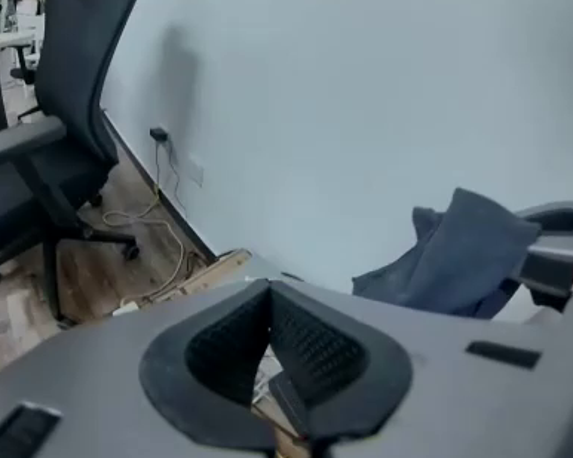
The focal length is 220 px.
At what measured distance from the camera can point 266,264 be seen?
613 millimetres

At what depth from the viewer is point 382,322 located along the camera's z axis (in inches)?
3.18

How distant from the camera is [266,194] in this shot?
0.594 metres

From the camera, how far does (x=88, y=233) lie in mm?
667

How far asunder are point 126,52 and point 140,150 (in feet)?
1.843

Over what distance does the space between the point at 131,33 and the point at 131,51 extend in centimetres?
9.6

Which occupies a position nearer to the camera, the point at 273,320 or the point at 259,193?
the point at 273,320

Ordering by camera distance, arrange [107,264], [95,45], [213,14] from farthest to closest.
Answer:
[107,264] > [213,14] > [95,45]

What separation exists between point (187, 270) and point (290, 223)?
56.0cm

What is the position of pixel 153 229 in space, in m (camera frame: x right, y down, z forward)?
(-0.622, 0.024, 0.971)

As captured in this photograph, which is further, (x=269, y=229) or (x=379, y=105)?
(x=269, y=229)

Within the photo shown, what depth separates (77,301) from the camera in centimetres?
64.3

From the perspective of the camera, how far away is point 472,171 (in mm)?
300

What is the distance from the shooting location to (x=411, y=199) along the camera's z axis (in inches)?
15.22

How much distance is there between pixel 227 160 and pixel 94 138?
0.406 meters

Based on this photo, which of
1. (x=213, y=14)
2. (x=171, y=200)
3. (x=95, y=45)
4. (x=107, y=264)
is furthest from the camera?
(x=171, y=200)

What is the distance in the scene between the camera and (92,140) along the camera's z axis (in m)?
0.468

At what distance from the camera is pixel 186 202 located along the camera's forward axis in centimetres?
89.4

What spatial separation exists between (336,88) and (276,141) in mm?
191

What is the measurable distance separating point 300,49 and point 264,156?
26.8cm

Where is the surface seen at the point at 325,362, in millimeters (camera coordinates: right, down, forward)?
(15, 51, 83)

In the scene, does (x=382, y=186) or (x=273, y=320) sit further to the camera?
(x=382, y=186)

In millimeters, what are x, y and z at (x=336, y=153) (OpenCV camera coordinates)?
(102, -148, 427)
